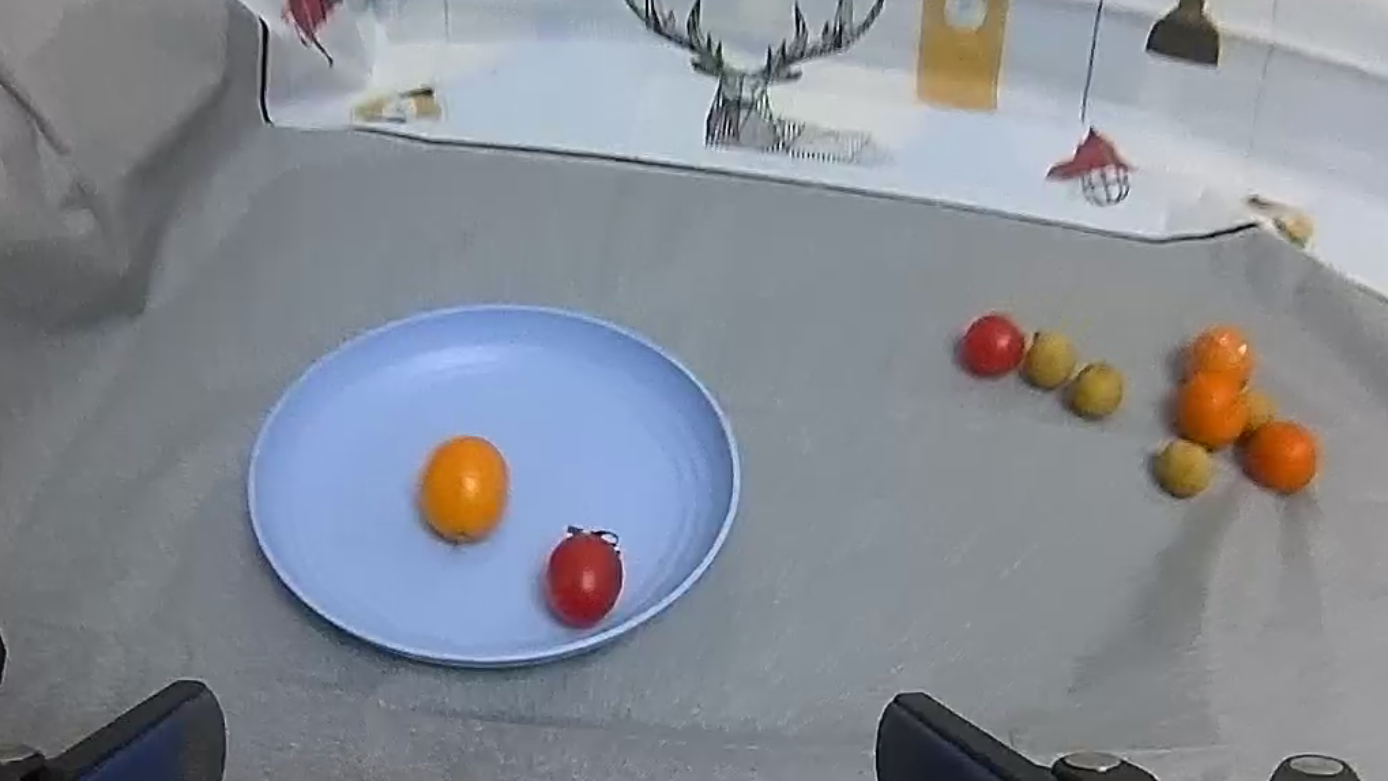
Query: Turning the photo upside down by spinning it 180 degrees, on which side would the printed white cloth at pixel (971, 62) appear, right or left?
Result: left
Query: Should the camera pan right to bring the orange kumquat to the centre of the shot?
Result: no
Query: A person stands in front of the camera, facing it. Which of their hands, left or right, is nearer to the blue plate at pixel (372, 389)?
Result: right
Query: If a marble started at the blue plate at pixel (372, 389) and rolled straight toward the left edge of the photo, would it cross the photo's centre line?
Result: no
